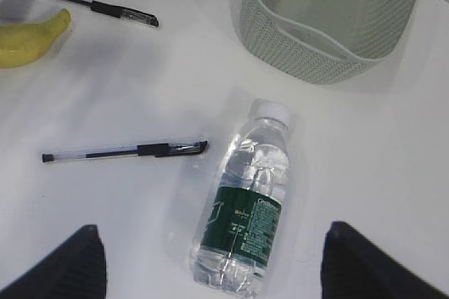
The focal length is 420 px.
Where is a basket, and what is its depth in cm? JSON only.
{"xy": [321, 19], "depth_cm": 48.4}
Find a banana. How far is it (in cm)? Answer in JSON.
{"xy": [15, 45], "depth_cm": 36.9}
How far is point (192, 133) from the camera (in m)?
0.414
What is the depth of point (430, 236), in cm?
43.9
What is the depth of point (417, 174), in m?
0.457
